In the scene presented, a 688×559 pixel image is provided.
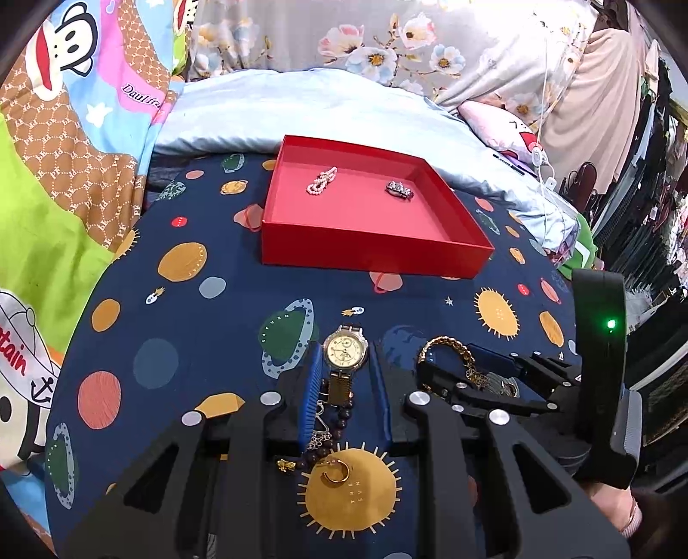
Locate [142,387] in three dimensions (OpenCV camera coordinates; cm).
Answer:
(-14.6, 7.8, 13.9)

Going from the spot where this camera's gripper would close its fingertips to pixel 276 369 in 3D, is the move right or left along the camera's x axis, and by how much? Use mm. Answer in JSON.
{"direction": "left", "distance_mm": 49}

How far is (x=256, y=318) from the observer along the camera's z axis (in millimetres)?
203

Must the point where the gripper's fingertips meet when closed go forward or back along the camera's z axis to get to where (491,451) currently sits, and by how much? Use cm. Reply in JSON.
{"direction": "back", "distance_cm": 8.1}

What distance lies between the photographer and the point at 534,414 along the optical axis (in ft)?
0.353

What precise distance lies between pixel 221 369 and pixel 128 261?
16.2cm

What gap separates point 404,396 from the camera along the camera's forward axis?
7.8 centimetres

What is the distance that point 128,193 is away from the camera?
0.845 feet

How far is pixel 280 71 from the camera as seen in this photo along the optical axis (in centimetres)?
86.3

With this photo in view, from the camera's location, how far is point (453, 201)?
1.101 ft

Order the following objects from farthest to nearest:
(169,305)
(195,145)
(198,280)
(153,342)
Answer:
(195,145), (198,280), (169,305), (153,342)

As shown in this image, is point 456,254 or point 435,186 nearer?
point 456,254

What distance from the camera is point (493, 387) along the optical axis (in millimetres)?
203

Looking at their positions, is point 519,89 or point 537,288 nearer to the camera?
point 537,288

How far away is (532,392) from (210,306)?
319 mm

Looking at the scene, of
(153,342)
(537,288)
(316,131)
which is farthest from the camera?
(316,131)

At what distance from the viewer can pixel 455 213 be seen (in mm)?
331

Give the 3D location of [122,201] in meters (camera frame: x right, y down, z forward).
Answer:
(-0.297, -0.104, 0.251)

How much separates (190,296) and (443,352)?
228 mm

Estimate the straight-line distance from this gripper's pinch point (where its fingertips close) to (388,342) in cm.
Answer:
9.4

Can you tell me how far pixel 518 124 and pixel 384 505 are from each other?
1.313m

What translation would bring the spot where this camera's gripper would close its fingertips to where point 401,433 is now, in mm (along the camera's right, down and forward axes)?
(16, 8, -67)

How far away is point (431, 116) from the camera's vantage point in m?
0.912

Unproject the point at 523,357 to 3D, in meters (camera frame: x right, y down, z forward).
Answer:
(0.151, 0.065, 0.178)

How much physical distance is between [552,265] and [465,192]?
0.235m

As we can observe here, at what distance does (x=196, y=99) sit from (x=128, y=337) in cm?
63.6

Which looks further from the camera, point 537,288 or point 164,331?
point 537,288
